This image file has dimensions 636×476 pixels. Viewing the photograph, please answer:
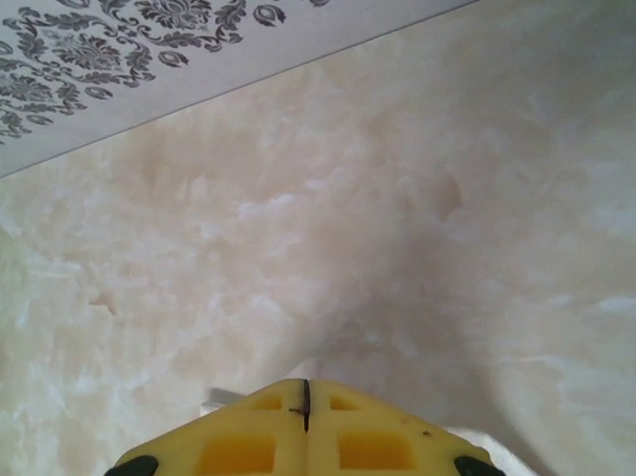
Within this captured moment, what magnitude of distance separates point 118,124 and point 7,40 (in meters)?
0.094

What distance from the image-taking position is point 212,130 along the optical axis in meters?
0.271

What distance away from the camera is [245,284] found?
0.805 ft

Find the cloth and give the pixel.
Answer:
(498,457)

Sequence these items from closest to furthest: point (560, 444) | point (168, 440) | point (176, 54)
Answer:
1. point (168, 440)
2. point (560, 444)
3. point (176, 54)

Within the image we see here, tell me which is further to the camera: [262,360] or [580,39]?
[262,360]

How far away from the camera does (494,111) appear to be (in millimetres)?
192

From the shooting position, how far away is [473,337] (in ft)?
0.612

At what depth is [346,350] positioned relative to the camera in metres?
0.213

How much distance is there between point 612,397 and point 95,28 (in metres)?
0.253

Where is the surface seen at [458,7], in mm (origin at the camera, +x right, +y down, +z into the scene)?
(62, -101, 205)

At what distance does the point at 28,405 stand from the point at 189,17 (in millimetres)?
292

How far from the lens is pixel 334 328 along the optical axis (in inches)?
8.54

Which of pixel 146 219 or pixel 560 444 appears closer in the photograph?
pixel 560 444

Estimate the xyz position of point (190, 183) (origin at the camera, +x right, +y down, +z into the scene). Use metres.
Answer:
(-0.075, -0.032, 0.275)

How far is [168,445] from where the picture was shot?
6.7 cm

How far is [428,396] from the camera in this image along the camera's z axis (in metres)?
0.193

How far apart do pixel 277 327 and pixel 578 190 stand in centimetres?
14.3
